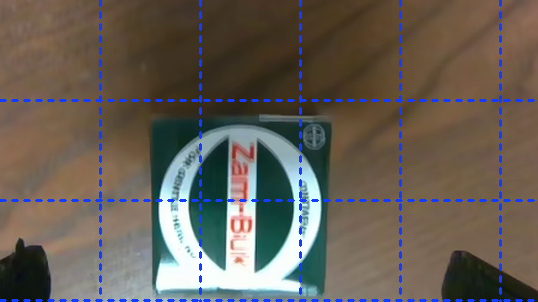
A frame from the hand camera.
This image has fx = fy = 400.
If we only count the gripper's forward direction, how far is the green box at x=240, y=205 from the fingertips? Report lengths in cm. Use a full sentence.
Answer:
Only counting the approach direction, the green box at x=240, y=205 is forward of the fingertip plane by 4.3 cm.
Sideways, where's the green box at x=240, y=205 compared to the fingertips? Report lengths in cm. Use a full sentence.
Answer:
Measured sideways from the fingers, the position of the green box at x=240, y=205 is 0.2 cm left.
